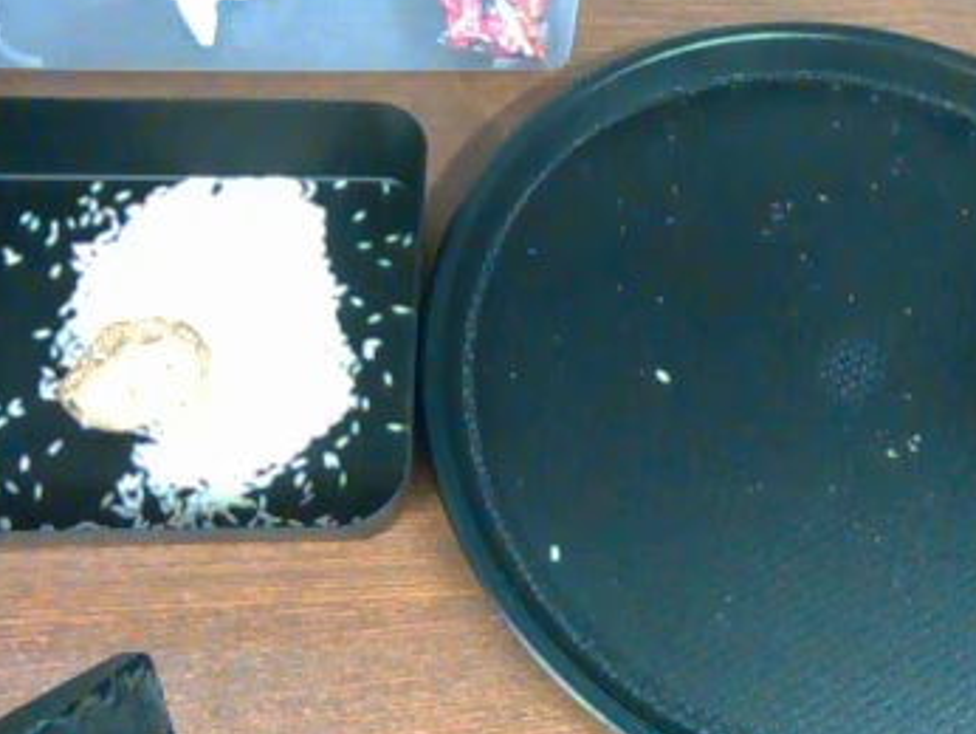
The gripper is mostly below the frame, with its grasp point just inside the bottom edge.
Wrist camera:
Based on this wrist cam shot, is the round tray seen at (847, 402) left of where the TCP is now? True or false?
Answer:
False
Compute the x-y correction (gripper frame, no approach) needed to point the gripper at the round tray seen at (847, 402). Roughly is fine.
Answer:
Right 4 inches, then down 4 inches
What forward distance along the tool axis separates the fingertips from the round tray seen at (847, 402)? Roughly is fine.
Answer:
Approximately 11 inches
